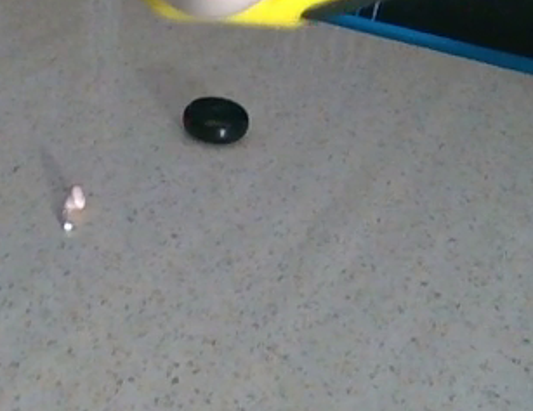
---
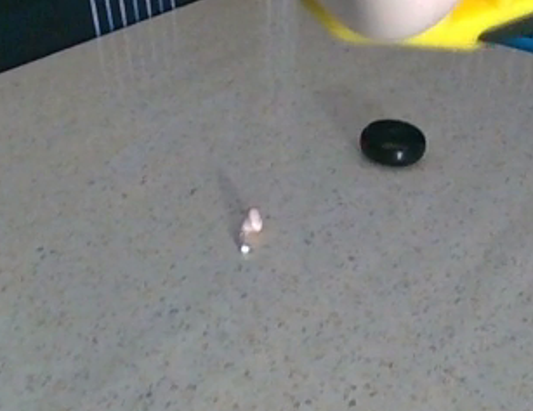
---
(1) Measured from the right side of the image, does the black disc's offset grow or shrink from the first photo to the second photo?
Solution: shrink
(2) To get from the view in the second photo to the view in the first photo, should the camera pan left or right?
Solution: right
